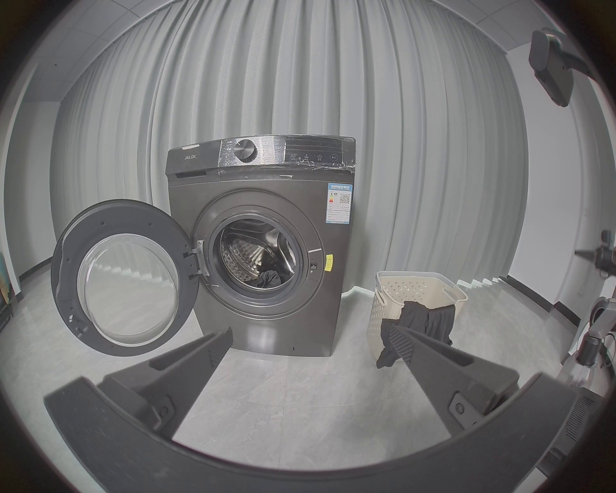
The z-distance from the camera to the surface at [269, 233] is 78 cm.
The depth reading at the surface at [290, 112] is 78 cm.
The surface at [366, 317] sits 93 cm from the camera.
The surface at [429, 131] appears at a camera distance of 82 cm.
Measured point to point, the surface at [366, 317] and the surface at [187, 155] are 114 cm apart.
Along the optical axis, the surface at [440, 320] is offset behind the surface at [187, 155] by 9 cm.
